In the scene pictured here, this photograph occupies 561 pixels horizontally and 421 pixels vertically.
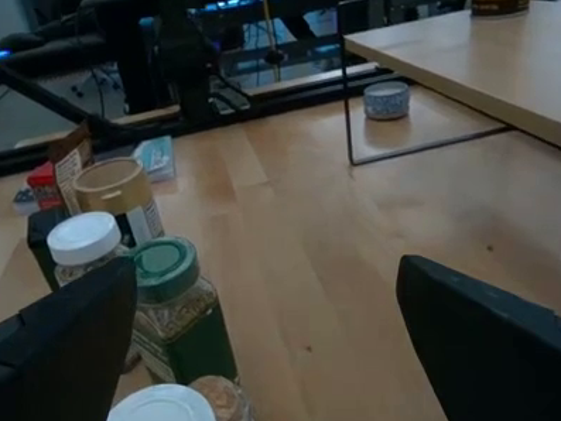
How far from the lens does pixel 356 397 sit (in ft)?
0.938

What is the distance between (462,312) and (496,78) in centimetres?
27.0

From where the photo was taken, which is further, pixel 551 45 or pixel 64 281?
pixel 551 45

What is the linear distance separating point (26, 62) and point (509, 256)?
1040mm

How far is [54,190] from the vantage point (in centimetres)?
44.6

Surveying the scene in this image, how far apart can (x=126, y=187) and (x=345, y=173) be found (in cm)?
28.2

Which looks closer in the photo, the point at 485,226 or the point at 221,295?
the point at 221,295

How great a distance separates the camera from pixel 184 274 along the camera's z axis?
9.11 inches

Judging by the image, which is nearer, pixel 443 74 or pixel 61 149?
pixel 443 74

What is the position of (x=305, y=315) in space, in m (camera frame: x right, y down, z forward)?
(0.017, 0.078, 0.350)

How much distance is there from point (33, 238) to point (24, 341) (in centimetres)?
31.1

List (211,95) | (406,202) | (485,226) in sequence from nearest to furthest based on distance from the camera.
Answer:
1. (485,226)
2. (406,202)
3. (211,95)

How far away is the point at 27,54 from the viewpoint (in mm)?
988

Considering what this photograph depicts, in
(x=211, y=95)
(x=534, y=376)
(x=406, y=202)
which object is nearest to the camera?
(x=534, y=376)

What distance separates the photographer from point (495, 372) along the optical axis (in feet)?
0.259

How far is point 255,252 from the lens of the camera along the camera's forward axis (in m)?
0.426

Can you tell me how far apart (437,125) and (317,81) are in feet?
0.856

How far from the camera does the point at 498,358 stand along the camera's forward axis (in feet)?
0.256

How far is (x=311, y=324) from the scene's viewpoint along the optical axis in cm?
34.2

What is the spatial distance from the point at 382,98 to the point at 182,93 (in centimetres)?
30.2

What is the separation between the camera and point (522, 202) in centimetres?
45.1

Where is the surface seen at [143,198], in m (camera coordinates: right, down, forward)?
(-0.107, -0.009, 0.347)

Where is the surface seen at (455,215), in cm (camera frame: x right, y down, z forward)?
(15.8, 0.4, 44.4)
